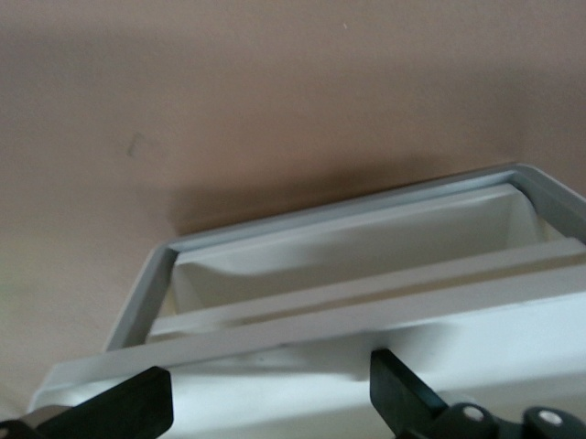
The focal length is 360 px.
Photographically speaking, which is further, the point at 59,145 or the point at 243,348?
the point at 59,145

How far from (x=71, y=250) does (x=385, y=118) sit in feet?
0.888

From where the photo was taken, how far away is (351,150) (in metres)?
0.249

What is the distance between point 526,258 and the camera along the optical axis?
0.622 ft

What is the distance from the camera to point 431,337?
0.475ft

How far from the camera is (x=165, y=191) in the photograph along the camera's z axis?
265 millimetres

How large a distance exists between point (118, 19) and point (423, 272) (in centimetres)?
22.6

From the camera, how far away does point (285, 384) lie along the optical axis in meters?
0.158

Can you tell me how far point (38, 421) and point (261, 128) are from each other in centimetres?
19.0

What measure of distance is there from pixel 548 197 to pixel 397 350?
0.152 meters

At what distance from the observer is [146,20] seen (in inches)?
7.98

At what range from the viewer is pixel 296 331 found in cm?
14.8

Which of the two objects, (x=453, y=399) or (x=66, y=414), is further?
(x=453, y=399)

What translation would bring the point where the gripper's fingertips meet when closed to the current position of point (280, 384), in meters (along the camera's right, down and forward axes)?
(0.004, 0.010, -0.006)

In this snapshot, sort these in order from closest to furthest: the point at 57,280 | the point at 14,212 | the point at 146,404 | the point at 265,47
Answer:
1. the point at 146,404
2. the point at 265,47
3. the point at 14,212
4. the point at 57,280

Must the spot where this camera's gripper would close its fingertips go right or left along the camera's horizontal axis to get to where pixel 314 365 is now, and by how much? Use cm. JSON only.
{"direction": "right", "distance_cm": 1.8}

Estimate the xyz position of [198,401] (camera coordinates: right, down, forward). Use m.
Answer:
(-0.045, 0.082, 0.162)

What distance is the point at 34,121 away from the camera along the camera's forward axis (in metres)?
0.234

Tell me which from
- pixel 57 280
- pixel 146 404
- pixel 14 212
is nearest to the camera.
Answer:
pixel 146 404

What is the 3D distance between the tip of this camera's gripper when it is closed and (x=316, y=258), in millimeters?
114

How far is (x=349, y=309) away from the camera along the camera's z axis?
0.152 m

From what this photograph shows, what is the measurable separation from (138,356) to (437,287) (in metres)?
0.153

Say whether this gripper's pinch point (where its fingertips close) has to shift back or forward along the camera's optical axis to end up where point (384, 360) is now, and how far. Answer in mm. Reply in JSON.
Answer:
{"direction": "back", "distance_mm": 27}

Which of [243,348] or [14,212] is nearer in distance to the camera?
[243,348]

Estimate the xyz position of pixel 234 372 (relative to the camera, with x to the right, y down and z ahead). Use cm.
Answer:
(-2.6, 6.4, 15.1)

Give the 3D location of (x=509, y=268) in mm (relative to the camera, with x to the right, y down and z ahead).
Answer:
(114, 24, 189)

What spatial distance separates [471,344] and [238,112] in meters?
0.187
